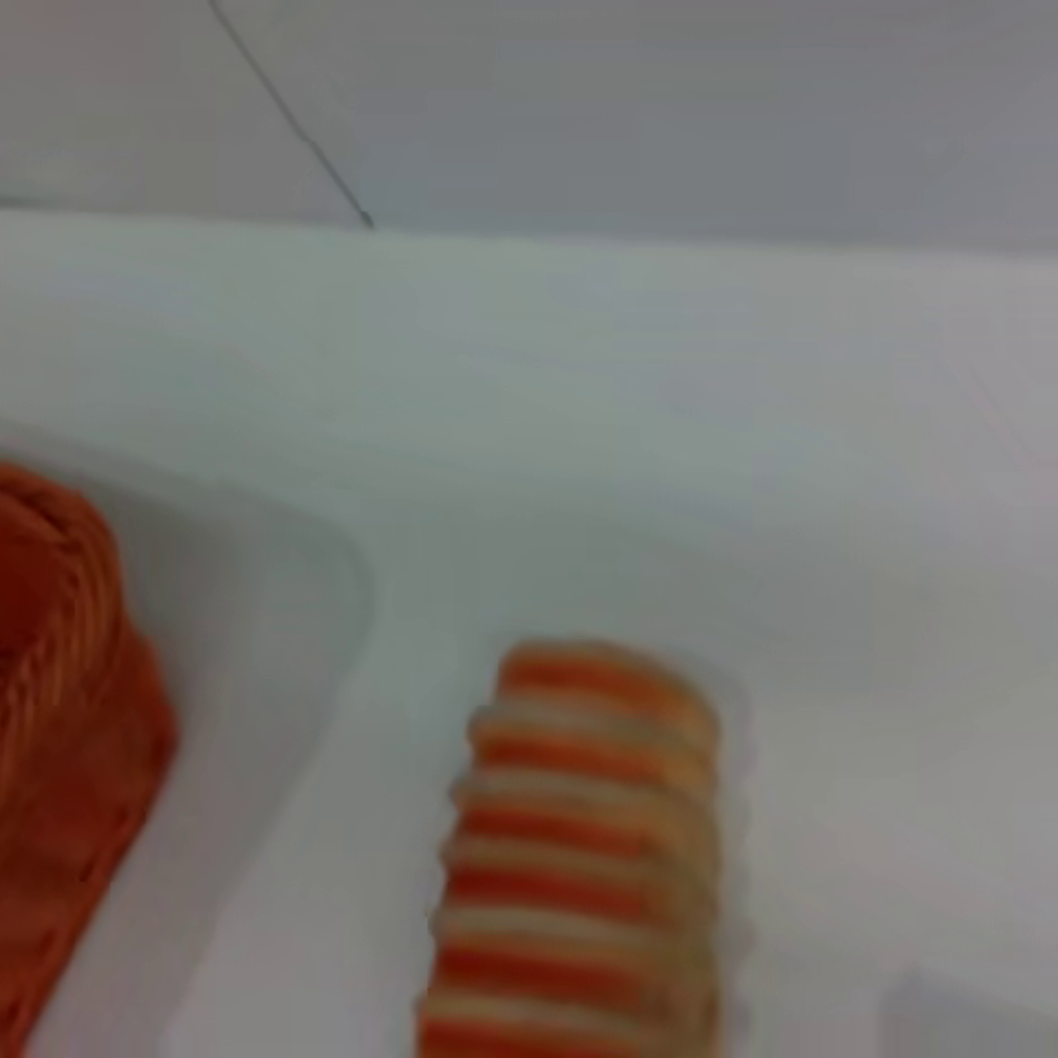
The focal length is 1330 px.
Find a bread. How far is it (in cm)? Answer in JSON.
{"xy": [589, 862], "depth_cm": 28.8}
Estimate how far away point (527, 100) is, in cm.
37.8
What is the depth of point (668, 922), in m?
0.283
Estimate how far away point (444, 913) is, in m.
0.293
